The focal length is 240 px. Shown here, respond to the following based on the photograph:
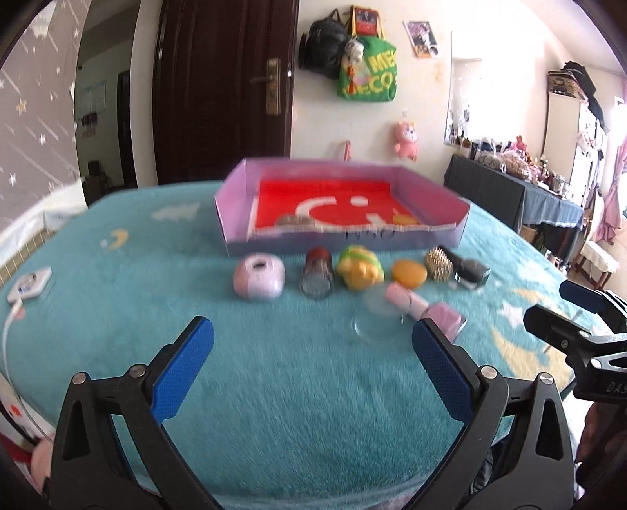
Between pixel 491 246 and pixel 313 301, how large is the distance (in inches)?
12.11

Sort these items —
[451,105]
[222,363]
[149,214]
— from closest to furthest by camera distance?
[222,363] → [149,214] → [451,105]

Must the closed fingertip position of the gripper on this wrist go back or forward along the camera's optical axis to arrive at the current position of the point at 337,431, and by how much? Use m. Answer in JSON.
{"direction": "back", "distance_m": 0.022}

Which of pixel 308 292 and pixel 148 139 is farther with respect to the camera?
pixel 148 139

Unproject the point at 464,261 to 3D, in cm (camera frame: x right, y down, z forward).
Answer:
(17.4, 1.3, 23.4)

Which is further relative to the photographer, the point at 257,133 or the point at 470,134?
the point at 470,134

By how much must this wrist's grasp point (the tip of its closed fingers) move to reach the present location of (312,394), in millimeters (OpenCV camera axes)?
(1, 54, 0)

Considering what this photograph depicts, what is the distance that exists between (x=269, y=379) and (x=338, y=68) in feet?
4.20

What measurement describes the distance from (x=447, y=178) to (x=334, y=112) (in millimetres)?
880

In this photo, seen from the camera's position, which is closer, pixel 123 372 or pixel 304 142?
pixel 123 372

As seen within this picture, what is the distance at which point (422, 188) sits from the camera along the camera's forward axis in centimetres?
37.7

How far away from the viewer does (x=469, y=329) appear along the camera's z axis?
17.3 cm

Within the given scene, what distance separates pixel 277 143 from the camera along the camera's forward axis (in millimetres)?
965

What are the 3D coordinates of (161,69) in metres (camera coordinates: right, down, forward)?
(-0.803, -0.967, 0.826)

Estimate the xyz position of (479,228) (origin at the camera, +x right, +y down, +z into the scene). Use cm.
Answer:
(31.2, -4.1, 36.9)

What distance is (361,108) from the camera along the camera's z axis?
3.841 ft

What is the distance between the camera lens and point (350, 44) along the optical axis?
0.81 m

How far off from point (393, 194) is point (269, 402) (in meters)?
0.43

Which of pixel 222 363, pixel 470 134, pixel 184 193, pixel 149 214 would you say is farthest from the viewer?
pixel 470 134

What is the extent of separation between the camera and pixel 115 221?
1.078 feet

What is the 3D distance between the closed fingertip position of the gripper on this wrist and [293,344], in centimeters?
4.9

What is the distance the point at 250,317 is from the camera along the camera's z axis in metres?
0.18

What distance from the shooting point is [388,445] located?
9.8 centimetres

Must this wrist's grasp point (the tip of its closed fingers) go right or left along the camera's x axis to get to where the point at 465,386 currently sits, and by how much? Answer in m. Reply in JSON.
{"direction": "right", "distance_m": 0.050}

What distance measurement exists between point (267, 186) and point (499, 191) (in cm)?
122.4

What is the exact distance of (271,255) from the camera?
256 mm

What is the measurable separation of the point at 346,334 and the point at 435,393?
0.266ft
